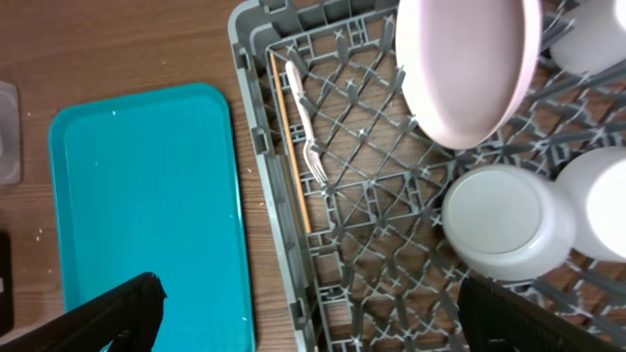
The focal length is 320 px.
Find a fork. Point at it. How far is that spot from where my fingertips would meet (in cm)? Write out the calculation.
Where the fingertips would meet: at (309, 291), depth: about 9.5 cm
Fork: at (311, 155), depth: about 41.5 cm
Forward = object depth - fingertip depth = 41.5 - 9.5 = 32.0 cm
Right of the fingertips: about 0.2 cm
Down from the fingertips: about -5.9 cm
Distance = sqrt(forward^2 + right^2 + down^2) = sqrt(32.0^2 + 0.2^2 + (-5.9)^2) = 32.5 cm
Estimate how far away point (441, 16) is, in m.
0.308
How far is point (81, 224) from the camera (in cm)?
49.1
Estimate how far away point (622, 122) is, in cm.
34.2
